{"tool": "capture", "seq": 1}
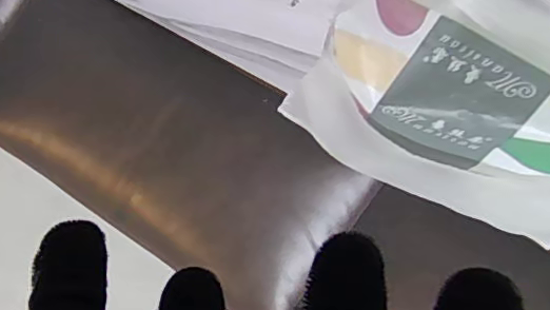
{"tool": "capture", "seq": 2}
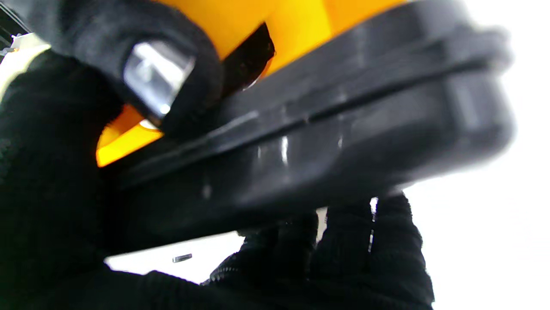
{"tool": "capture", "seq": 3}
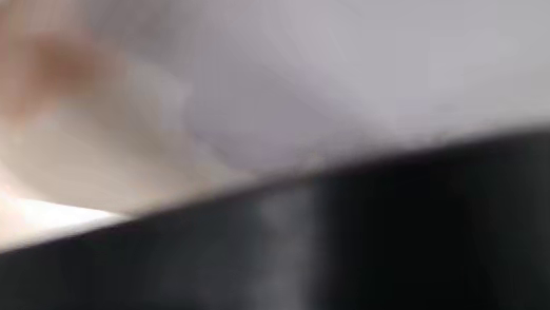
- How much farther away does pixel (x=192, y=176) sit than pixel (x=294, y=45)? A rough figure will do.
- 46 mm
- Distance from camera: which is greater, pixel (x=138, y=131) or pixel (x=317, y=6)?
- pixel (x=138, y=131)
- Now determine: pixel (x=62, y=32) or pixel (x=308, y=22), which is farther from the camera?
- pixel (x=62, y=32)
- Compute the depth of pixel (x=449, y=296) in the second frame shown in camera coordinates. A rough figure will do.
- 206 mm
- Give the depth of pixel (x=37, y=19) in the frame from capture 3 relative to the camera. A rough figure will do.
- 120 mm
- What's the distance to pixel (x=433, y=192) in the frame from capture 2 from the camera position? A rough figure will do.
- 202 mm
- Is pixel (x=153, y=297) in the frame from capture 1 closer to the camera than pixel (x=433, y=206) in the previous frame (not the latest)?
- no
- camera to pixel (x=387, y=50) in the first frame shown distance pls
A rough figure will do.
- 215 mm
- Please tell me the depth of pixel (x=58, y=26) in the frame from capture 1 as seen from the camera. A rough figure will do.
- 559 mm
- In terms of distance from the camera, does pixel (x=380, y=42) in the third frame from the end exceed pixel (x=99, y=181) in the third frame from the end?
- no
